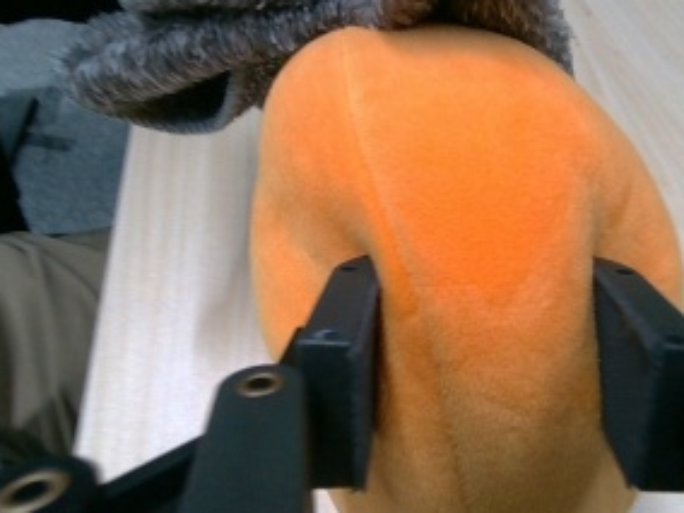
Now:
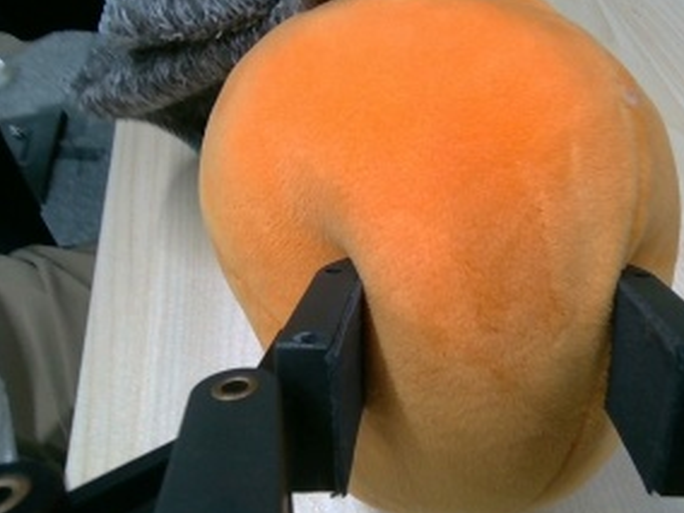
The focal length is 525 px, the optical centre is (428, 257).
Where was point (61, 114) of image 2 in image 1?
[31, 100]
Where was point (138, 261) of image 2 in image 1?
[152, 256]
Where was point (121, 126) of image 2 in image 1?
[137, 125]
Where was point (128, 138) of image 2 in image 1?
[144, 138]
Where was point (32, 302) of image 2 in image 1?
[21, 288]
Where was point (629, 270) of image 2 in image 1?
on the gripper
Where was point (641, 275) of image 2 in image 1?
on the gripper
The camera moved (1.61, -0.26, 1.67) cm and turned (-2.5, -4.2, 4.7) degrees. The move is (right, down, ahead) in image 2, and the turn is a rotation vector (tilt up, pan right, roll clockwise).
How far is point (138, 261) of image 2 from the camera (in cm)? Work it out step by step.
Same point in image 1: (152, 256)
Lens distortion: small
Without the rotation = (152, 256) rotated by (2.5, 4.2, -4.7) degrees = (199, 254)
Shift in x = 199 - 138 = 61 px
Pixels from centre = 199 - 428 = -229 px
Depth = (focal length * move right - pixels from centre * move ahead) / shift = (525 * 1.61 - (-229) * 1.67) / 61 = (845.25 - (-382.43)) / 61 = 1227.68 / 61 = 20.1 cm
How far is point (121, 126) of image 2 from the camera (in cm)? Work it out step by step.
Same point in image 1: (137, 125)
Lens distortion: small
Without the rotation = (137, 125) rotated by (2.5, 4.2, -4.7) degrees = (172, 128)
Shift in x = 172 - 121 = 51 px
Pixels from centre = 172 - 428 = -256 px
Depth = (focal length * move right - pixels from centre * move ahead) / shift = (525 * 1.61 - (-256) * 1.67) / 51 = (845.25 - (-427.52)) / 51 = 1272.77 / 51 = 25.0 cm
